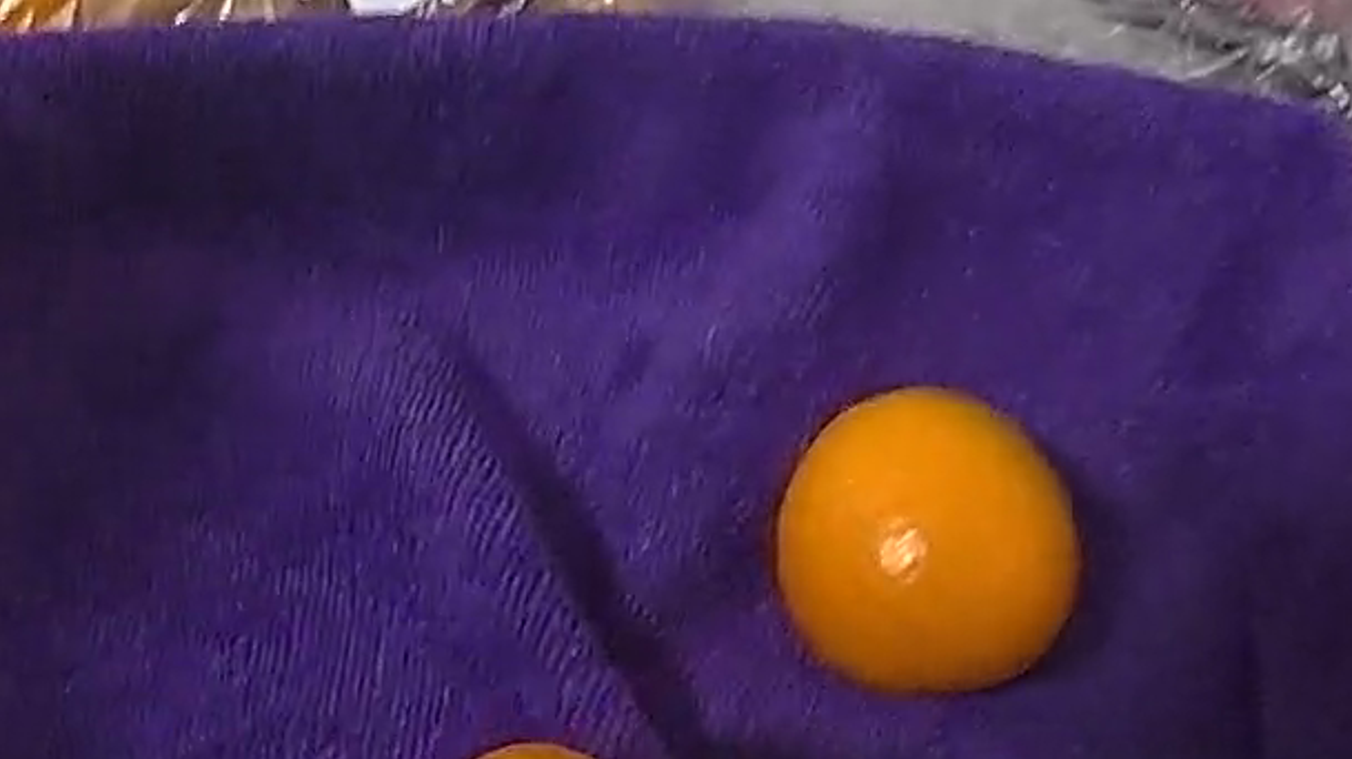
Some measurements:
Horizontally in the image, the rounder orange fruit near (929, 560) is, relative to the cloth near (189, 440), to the right.
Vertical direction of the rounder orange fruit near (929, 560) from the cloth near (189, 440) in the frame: down
